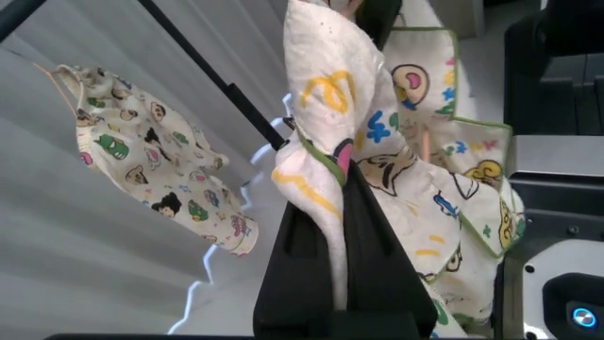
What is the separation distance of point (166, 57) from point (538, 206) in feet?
4.329

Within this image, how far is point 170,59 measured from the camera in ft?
4.108

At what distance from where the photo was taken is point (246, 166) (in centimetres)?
166.4

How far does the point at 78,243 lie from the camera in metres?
1.079

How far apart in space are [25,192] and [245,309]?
0.896 m

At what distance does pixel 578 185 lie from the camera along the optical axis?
1.020ft

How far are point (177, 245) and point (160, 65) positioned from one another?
791mm

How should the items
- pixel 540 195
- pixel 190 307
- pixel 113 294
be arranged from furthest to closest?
pixel 190 307, pixel 113 294, pixel 540 195

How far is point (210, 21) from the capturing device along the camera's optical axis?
1425 millimetres

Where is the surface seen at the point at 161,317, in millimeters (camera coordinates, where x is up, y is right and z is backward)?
(-654, -628, -1370)

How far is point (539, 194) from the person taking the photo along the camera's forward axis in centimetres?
33.1

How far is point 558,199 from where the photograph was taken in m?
0.325

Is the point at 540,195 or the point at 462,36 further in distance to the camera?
the point at 462,36

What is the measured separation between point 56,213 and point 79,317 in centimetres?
40.1

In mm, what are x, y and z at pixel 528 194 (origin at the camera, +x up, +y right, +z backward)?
(-23, 253, -337)

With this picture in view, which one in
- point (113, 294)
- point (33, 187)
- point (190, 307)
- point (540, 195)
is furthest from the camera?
point (190, 307)

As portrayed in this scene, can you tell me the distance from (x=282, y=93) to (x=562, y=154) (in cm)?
164.3

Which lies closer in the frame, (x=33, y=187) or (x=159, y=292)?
(x=33, y=187)

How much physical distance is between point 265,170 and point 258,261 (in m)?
0.509

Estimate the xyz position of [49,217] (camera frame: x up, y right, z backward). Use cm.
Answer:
(-14.8, -83.5, -100.1)

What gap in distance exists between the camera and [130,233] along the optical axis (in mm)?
1227

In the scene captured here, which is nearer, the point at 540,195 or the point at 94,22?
the point at 540,195

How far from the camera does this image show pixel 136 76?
1141mm
